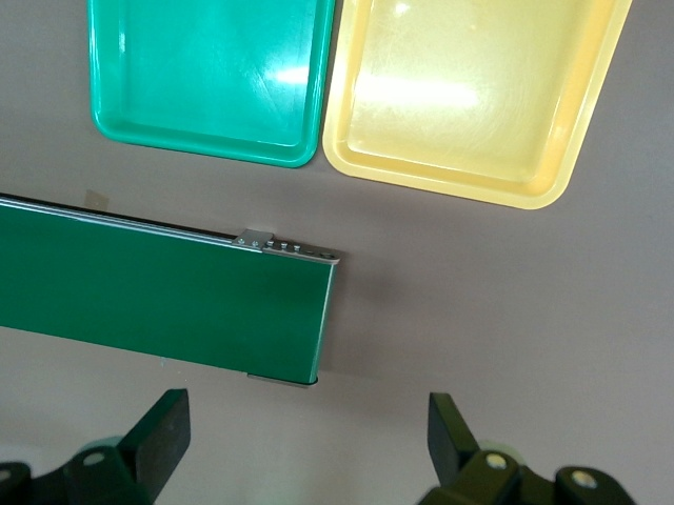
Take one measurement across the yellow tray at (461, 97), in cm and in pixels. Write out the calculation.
Actual size ~ 26.3 cm
Opposite edges: (335, 66), (593, 106)
Apparent size = sqrt((593 - 335)**2 + (106 - 66)**2) = 261 px
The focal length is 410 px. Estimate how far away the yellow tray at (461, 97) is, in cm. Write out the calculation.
Distance from the camera = focal length * actual size / apparent size = 410 * 26.3 / 261 = 41.3 cm
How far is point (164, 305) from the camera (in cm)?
45.6
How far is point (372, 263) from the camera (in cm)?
49.7
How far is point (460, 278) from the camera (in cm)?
49.4
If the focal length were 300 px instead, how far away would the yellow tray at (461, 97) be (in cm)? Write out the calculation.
Distance from the camera = focal length * actual size / apparent size = 300 * 26.3 / 261 = 30.2 cm
